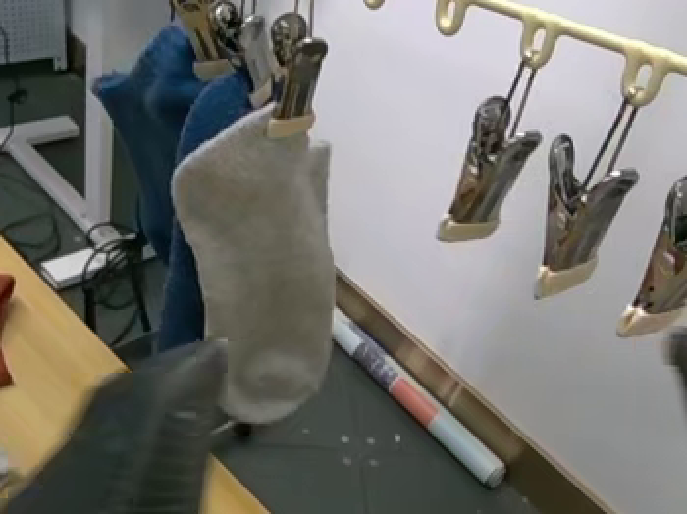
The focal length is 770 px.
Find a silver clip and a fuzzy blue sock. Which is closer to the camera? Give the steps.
Silver clip: pixel (295, 106), depth ≈ 31.7 cm
Fuzzy blue sock: pixel (146, 101), depth ≈ 37.9 cm
Comparison: 31.7 < 37.9
Answer: silver clip
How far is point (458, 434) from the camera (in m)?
1.238
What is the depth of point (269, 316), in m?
0.382
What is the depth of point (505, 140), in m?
0.261
